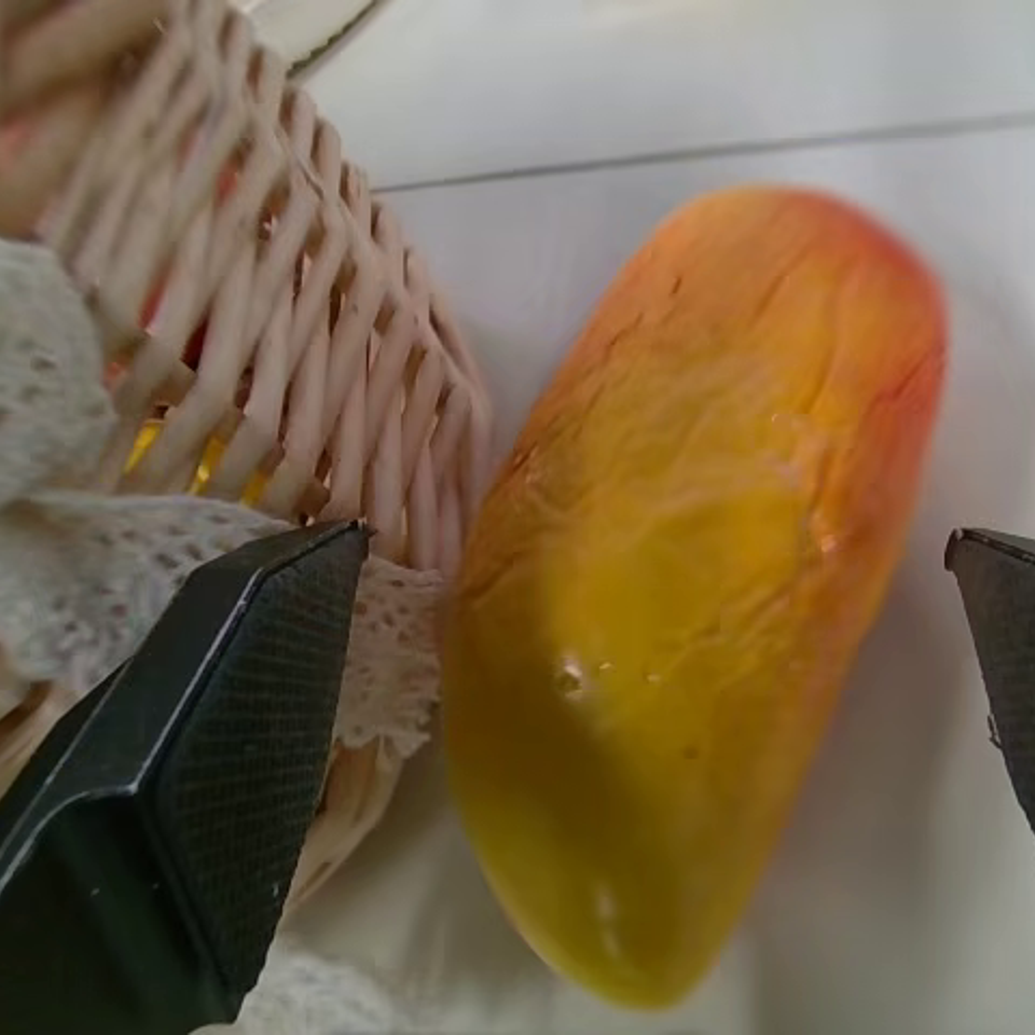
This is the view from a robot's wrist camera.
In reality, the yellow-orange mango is 5 cm wide.
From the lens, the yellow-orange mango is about 9 cm away.
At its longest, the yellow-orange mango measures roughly 10 cm.
